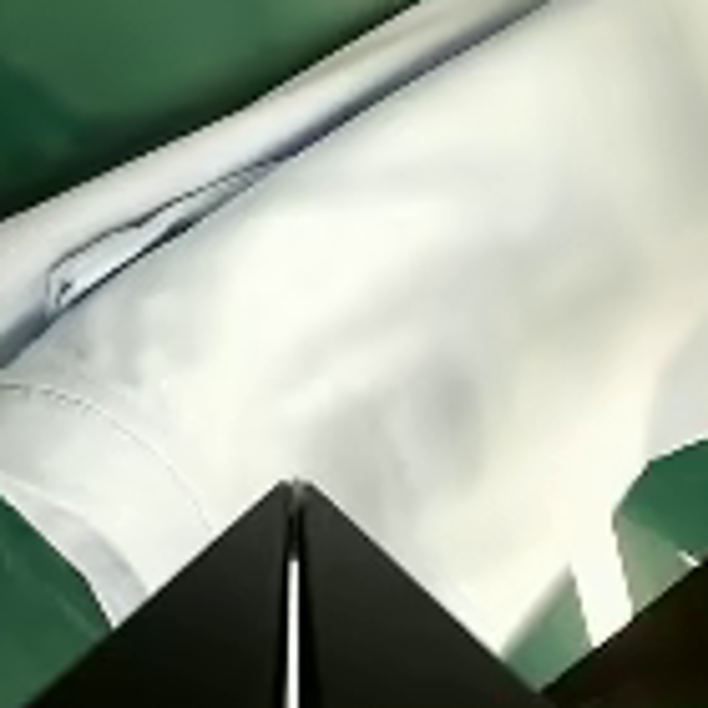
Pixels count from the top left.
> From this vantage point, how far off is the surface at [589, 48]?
Roughly 36.3 centimetres.
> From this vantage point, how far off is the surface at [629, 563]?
Roughly 46.4 centimetres.
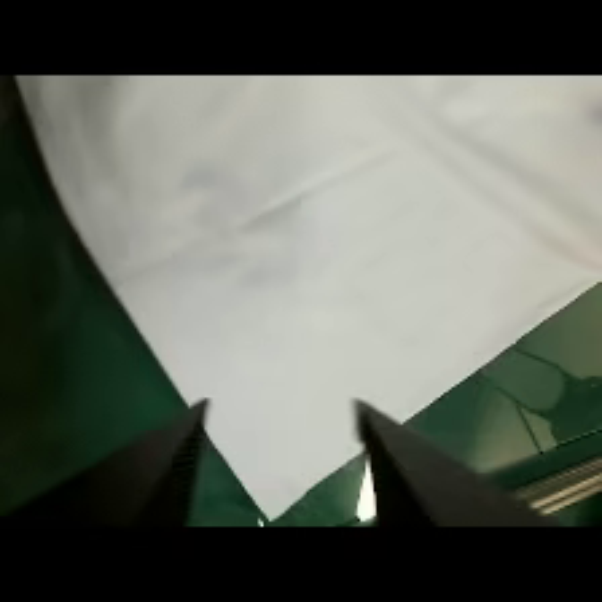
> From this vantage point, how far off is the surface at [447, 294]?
Roughly 38.5 centimetres.
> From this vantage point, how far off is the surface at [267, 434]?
Roughly 36.1 centimetres.
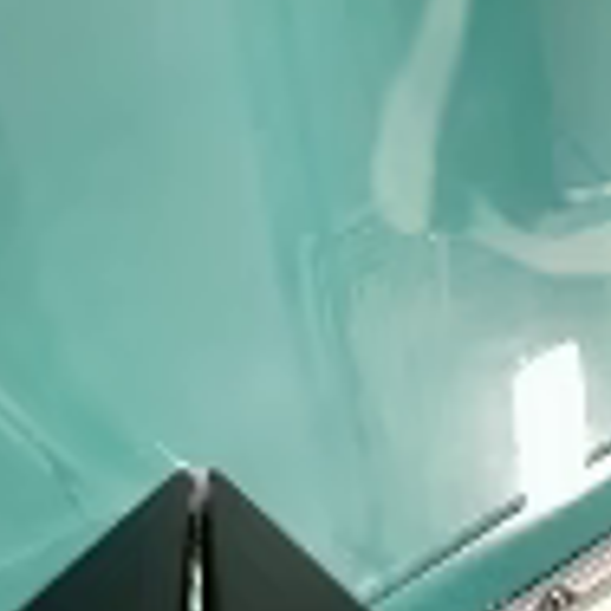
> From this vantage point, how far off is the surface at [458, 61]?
Roughly 36.1 centimetres.
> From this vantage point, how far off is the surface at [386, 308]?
Roughly 37.6 centimetres.
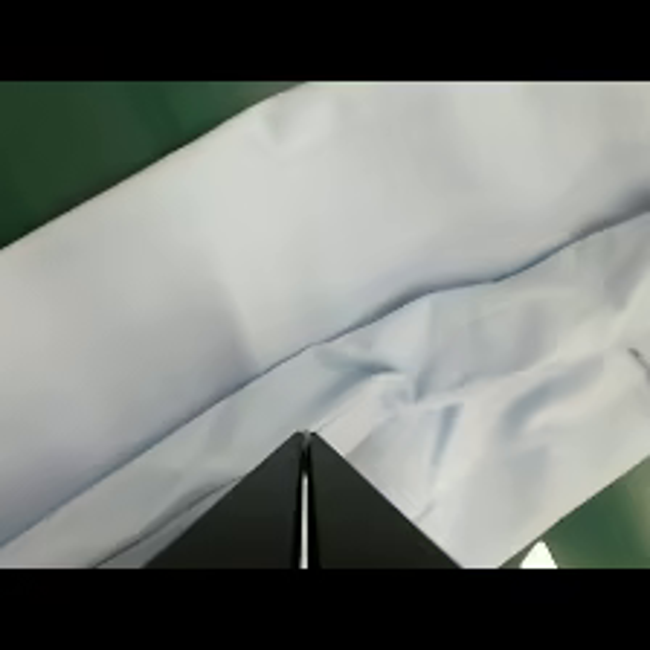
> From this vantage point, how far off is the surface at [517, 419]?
Roughly 28.8 centimetres.
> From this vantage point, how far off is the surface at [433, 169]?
Roughly 27.7 centimetres.
